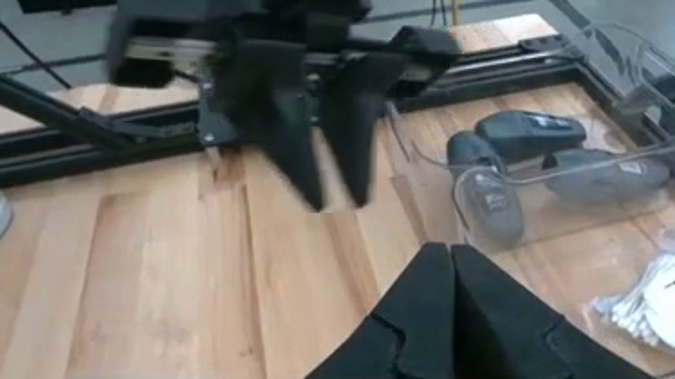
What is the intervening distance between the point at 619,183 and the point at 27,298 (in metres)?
0.49

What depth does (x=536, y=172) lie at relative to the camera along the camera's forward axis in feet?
1.61

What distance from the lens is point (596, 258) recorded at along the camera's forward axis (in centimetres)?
45.8

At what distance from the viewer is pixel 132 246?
531 millimetres

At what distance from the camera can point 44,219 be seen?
572 millimetres

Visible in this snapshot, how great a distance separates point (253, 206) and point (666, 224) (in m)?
0.37

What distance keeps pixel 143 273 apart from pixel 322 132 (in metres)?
0.25

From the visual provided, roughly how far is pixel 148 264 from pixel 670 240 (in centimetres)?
43.6

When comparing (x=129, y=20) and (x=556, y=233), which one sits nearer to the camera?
(x=129, y=20)

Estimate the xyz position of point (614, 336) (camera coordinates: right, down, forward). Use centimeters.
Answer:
(19.7, 10.5, 40.0)

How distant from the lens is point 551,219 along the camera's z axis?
19.38 inches

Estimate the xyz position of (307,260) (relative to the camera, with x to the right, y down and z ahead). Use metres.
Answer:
(-0.023, 0.059, 0.494)

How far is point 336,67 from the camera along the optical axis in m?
0.31

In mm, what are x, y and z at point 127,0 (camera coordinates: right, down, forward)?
(-85, -77, 245)

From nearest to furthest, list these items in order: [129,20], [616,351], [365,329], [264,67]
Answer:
[365,329] → [129,20] → [264,67] → [616,351]

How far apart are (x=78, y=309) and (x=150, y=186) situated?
0.477 ft

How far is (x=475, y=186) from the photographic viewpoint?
46.6 cm

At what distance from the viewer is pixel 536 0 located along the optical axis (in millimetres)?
2844

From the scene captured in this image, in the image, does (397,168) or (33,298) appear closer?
(33,298)

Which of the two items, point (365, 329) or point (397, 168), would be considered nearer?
point (365, 329)

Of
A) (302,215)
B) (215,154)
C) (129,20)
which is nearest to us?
(129,20)

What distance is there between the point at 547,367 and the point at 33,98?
0.59m

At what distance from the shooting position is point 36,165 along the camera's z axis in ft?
2.00
